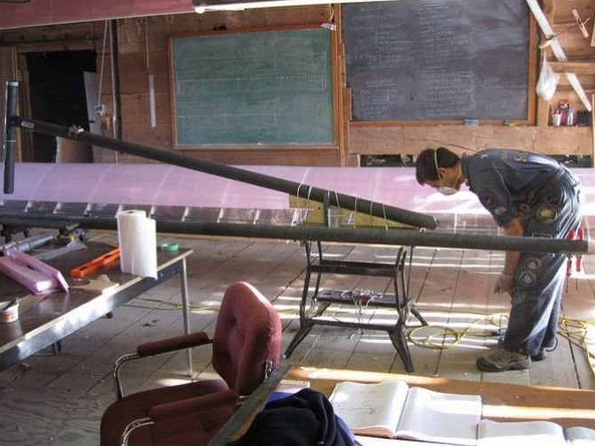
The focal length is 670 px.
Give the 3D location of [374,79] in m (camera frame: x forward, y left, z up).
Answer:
(7.06, -0.81, 1.51)

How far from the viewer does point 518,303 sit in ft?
12.2

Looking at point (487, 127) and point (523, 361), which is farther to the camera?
point (487, 127)

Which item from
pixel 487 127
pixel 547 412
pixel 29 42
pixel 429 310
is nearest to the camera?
pixel 547 412

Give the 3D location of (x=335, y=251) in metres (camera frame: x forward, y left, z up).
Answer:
(6.24, -0.35, -0.27)

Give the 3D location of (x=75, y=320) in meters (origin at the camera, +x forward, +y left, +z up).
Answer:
(2.51, 0.83, -0.37)

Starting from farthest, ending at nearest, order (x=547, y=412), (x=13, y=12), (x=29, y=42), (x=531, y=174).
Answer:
(x=29, y=42)
(x=13, y=12)
(x=531, y=174)
(x=547, y=412)

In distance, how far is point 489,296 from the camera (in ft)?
16.3

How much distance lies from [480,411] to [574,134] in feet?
17.9

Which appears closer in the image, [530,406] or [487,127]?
[530,406]

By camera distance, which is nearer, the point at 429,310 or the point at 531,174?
the point at 531,174

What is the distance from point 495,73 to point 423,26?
866mm

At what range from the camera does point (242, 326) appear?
89.8 inches

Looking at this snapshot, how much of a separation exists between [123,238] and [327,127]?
15.0ft

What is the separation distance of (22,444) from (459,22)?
5.50m

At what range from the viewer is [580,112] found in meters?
6.55

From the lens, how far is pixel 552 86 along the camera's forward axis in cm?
641

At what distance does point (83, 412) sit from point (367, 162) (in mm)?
4761

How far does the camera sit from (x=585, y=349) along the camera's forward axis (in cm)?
394

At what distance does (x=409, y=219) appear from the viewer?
1805mm

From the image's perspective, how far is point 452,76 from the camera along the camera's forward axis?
6.78 metres

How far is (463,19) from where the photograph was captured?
6.62 m

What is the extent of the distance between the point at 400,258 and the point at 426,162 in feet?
1.97
